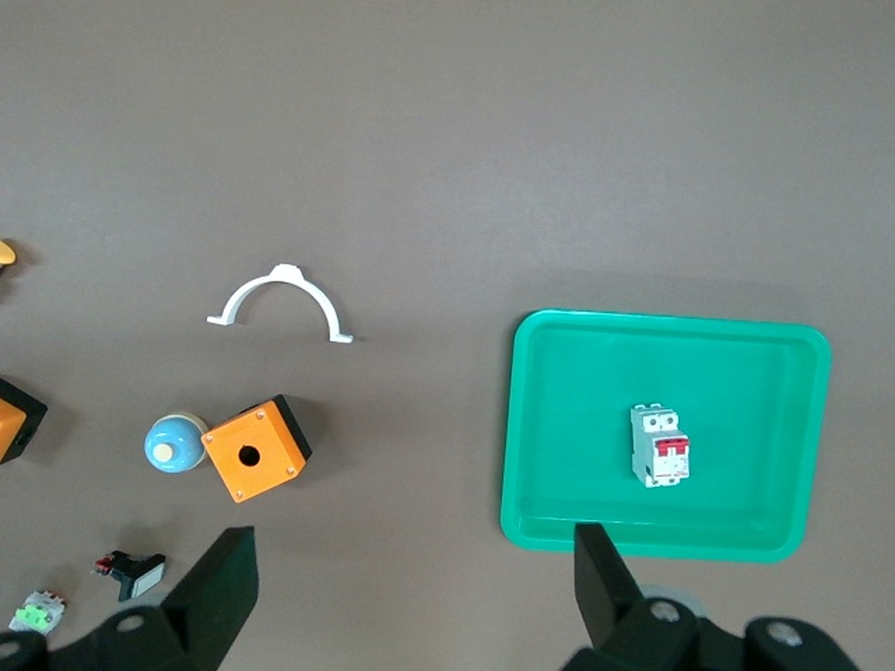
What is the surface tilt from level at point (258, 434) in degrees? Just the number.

3

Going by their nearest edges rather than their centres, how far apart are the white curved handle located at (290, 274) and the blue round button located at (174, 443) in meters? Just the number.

0.103

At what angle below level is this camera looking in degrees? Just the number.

82

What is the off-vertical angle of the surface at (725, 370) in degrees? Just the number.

89

